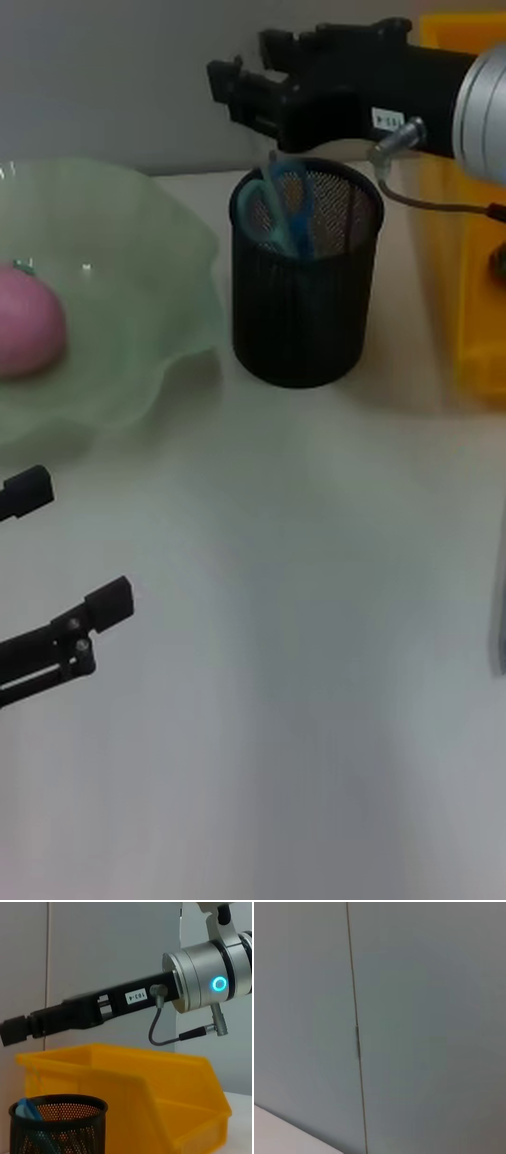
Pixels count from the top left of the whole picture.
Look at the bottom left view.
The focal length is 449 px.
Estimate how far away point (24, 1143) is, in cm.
35.9
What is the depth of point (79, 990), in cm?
66.5
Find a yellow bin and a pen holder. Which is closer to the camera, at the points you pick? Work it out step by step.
Yellow bin: at (150, 1095), depth ≈ 43.6 cm
Pen holder: at (57, 1132), depth ≈ 35.4 cm
Comparison: 35.4 < 43.6
Closer: pen holder
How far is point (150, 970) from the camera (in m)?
0.850
